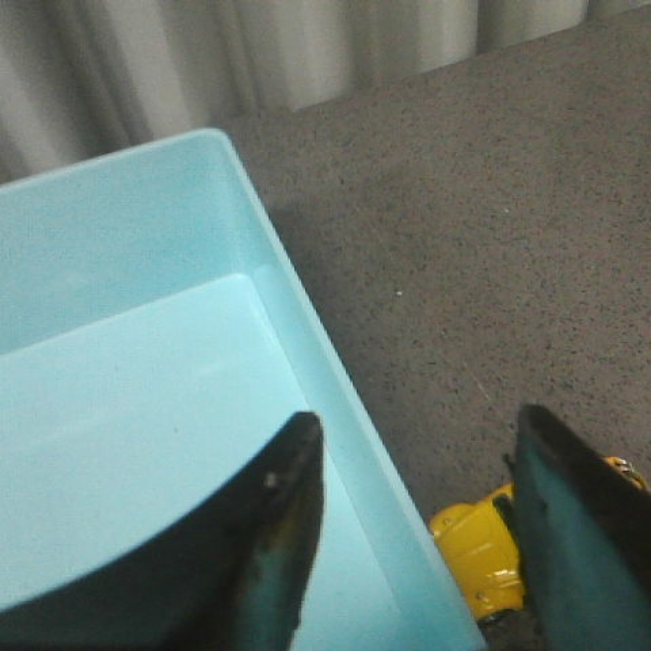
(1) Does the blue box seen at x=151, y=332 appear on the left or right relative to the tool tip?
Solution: left
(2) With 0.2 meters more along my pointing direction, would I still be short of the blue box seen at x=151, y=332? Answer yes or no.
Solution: Yes
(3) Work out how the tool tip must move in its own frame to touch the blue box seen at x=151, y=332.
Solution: 0.149 meters to the left, then 0.084 meters down, then 0.265 meters forward
